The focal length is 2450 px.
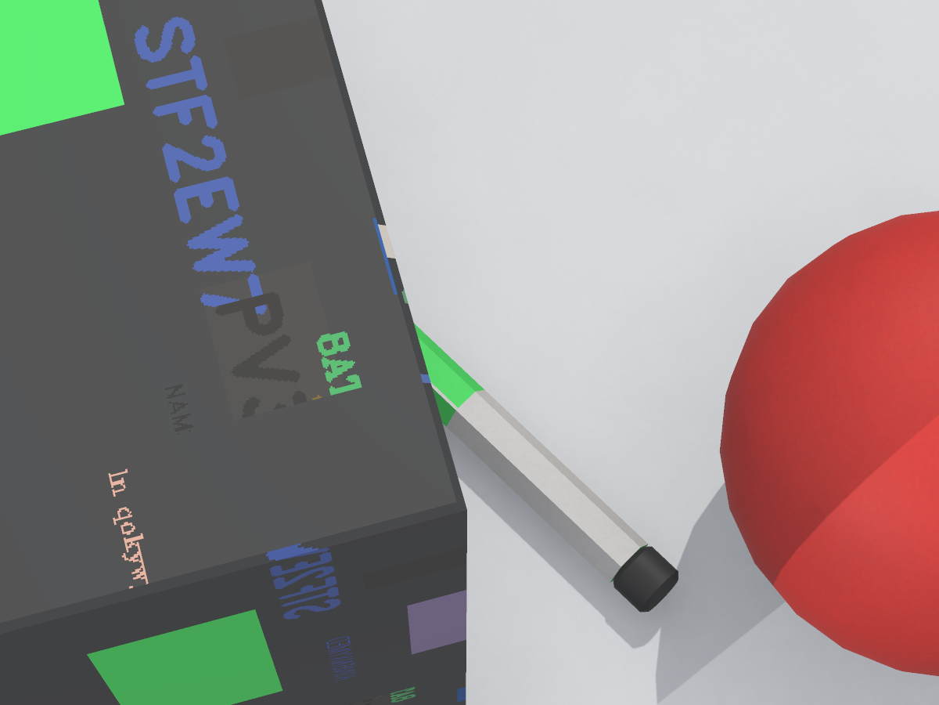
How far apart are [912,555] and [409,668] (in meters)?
0.140

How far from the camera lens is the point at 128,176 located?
0.783 ft

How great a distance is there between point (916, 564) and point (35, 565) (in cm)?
20.9

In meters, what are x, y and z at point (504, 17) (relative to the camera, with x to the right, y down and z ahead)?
(0.007, -0.069, 0.505)

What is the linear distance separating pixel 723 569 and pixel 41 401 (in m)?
0.254

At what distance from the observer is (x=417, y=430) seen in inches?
9.06

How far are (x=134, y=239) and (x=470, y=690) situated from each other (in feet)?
0.776

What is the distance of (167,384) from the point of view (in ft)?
0.760

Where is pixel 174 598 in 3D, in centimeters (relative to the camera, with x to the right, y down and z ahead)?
(-2.8, 2.3, 22.9)

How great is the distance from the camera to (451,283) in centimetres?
48.6

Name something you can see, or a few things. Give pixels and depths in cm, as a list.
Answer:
- pencil (546,483): 46.2 cm

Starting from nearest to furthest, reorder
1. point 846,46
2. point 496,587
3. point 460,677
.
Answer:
1. point 460,677
2. point 496,587
3. point 846,46

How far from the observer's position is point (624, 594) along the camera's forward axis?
45.9 cm

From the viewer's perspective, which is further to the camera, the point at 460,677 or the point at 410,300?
the point at 410,300

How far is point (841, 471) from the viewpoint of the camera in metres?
0.403

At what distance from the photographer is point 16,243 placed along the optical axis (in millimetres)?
236

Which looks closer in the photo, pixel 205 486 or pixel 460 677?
pixel 205 486

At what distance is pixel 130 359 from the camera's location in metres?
0.232
